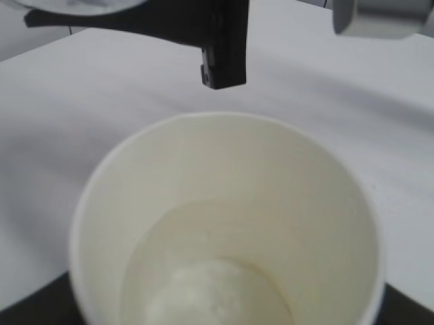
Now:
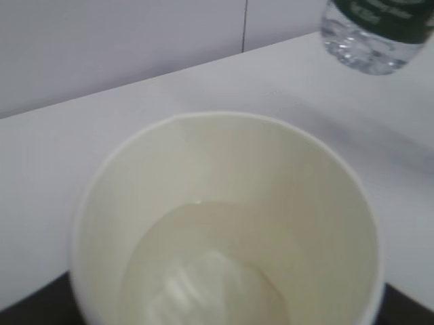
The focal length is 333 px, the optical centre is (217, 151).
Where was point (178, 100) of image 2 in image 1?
out of view
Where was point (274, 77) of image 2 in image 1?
[105, 58]
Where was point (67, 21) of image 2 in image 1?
out of view
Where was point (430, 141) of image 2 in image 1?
[254, 100]
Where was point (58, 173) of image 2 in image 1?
out of view
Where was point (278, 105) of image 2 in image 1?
[108, 88]
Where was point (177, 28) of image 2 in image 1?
out of view
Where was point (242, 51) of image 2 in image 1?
[68, 34]
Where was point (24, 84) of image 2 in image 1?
out of view
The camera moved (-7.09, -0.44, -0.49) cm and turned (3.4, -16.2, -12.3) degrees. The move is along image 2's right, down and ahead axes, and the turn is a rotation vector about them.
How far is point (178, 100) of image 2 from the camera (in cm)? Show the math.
Match in image 1: out of view, so can't triangulate
Depth ≈ 39.6 cm
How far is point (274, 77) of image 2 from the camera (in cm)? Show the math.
Match in image 1: (105, 58)
Lens distortion: small
Without the rotation = (105, 58) rotated by (-3.4, 16.2, 12.3) degrees = (222, 72)
Shift in x = 222 − 274 = -52 px
Pixels from centre = 222 − 217 = 5 px
Depth = (focal length × move right − pixels from centre × move ahead) ÷ shift = (333 × (-7.09) − 5 × (-0.49)) ÷ (-52) = (-2360.97 − (-2.45)) ÷ (-52) = -2358.52 ÷ (-52) = 45.4 cm
